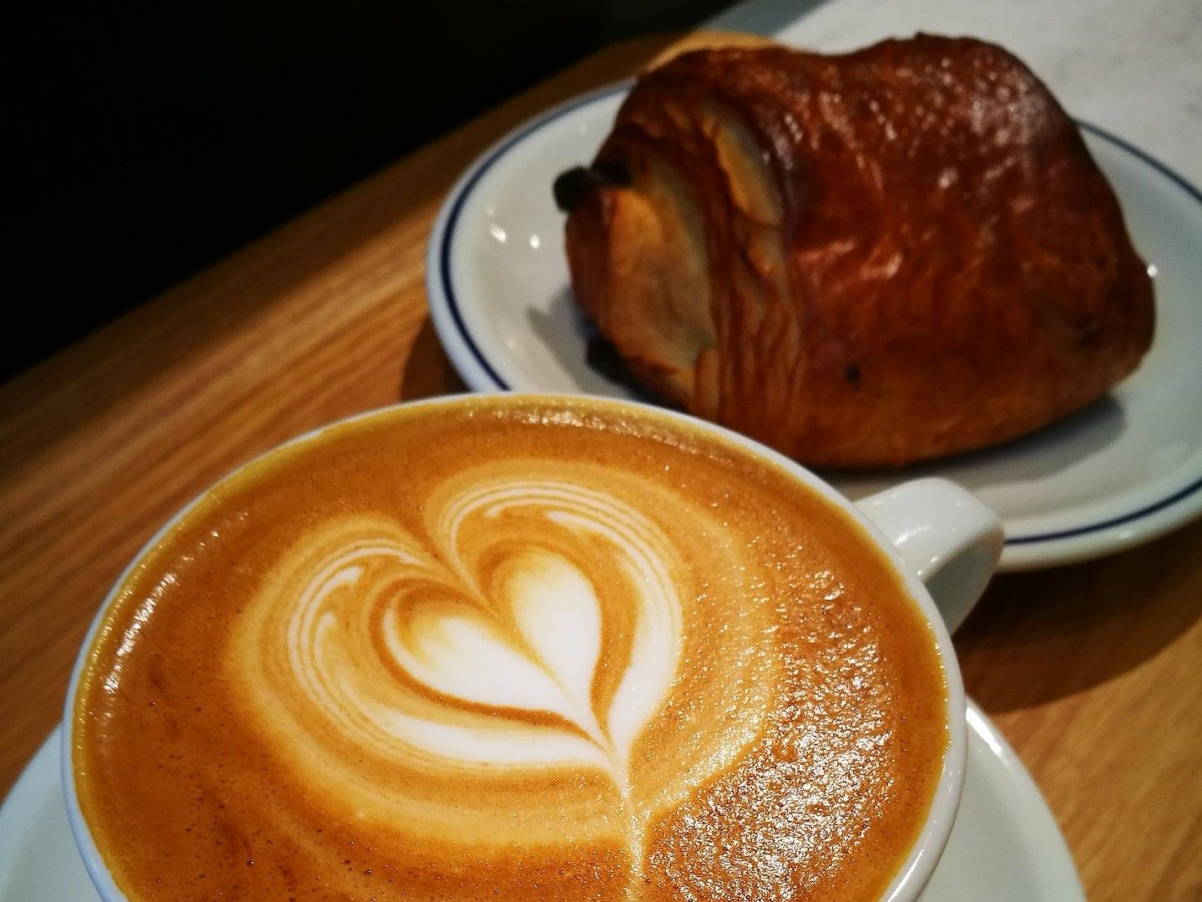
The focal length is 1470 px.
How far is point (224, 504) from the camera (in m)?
0.190
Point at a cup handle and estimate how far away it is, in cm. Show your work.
Pixel: (940, 540)
Opposite edges: (898, 486), (981, 592)
Span in the image = √((981 − 898)² + (592 − 486)²) = 135 px
Real span ≈ 1.8 cm
Distance = focal length × real span / span in the image = 1470 × 1.8 / 135 = 19.6 cm
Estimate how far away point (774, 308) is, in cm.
25.4
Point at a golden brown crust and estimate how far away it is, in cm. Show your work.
Pixel: (860, 251)
Opposite edges: (576, 208), (1148, 295)
Span in the image = √((1148 − 576)² + (295 − 208)²) = 579 px
Real span ≈ 10.2 cm
Distance = focal length × real span / span in the image = 1470 × 10.2 / 579 = 25.9 cm
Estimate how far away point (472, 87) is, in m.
0.367
